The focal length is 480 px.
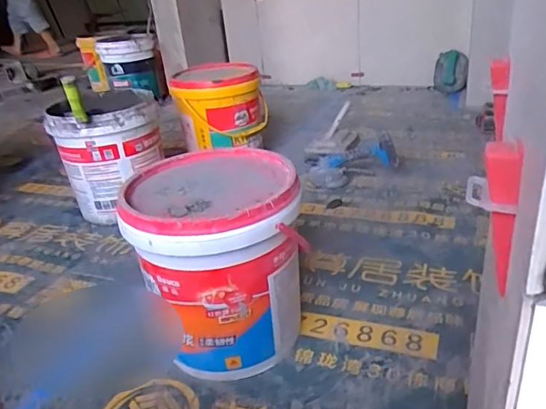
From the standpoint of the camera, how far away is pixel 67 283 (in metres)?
1.196

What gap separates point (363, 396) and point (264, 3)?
7.525ft

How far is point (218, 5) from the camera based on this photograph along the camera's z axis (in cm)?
256.6

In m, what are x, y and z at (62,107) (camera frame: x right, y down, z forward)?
(-0.539, -0.250, 1.275)

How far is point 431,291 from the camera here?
105.3 centimetres

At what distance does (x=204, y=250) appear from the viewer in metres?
0.725

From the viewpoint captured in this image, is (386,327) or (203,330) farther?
(386,327)

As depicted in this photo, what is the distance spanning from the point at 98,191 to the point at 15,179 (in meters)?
0.626

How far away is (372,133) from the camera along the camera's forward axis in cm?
198.7

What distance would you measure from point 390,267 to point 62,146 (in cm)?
92.0

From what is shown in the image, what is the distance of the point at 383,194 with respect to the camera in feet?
4.827

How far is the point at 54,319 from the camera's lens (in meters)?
1.093

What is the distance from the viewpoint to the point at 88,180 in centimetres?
135.9

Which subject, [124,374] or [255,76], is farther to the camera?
[255,76]

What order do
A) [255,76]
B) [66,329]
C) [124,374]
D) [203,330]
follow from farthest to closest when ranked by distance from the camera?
[255,76]
[66,329]
[124,374]
[203,330]

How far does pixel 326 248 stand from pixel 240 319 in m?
0.481

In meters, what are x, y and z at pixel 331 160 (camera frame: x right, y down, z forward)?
(0.191, -0.144, 1.564)

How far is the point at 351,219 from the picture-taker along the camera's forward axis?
1357 millimetres

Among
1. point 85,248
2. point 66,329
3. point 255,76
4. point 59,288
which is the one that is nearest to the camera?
point 66,329

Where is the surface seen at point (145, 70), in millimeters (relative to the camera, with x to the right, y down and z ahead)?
(-613, -651, 2369)

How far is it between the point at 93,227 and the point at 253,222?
2.777 feet

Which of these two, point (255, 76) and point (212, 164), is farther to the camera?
point (255, 76)

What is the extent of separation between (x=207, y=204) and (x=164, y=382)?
0.348 meters
